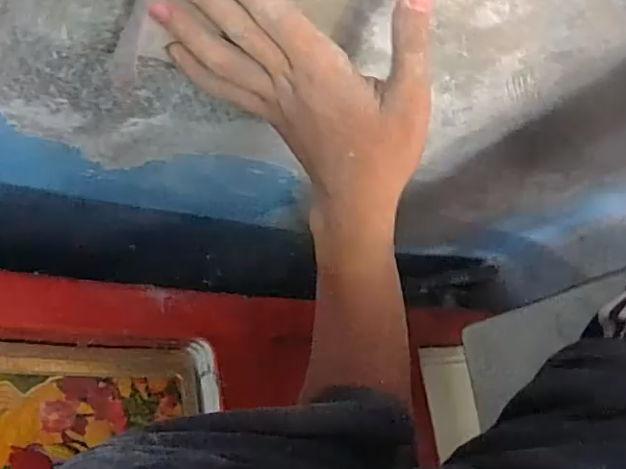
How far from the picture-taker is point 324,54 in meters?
0.296

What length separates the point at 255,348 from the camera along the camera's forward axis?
19.51 inches

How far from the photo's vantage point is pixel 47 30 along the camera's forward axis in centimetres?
28.3

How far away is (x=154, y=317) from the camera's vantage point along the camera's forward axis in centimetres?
48.4

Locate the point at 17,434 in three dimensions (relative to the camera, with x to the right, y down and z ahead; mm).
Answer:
(-205, 137, 354)

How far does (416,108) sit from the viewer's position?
299mm

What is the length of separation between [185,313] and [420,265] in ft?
1.344

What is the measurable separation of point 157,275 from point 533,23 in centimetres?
42.8

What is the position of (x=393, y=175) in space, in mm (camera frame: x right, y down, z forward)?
(44, -32, 319)

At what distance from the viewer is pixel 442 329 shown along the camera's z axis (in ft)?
2.500

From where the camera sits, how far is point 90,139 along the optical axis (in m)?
0.400

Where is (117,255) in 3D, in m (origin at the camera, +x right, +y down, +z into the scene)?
(-0.196, 0.021, 0.568)

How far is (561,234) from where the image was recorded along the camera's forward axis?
86.4 centimetres

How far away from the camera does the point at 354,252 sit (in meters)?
0.343
